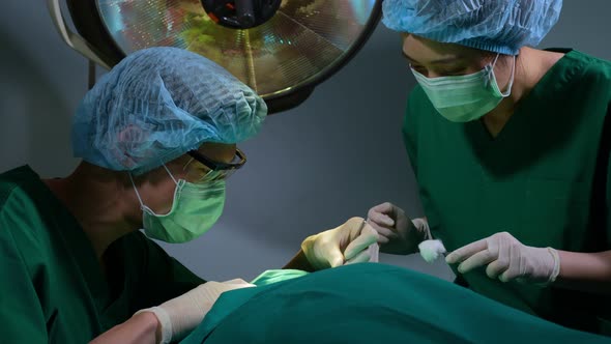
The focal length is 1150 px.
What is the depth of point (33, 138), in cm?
211.2
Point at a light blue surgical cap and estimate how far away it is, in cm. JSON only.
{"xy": [162, 110], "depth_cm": 170.9}
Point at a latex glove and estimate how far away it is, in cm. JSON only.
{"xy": [507, 259], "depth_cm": 168.4}
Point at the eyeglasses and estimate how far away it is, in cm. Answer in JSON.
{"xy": [219, 166], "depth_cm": 178.4}
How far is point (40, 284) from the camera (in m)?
1.649
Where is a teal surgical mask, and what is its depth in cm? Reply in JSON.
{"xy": [465, 93], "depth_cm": 176.6}
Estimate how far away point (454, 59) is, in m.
1.745
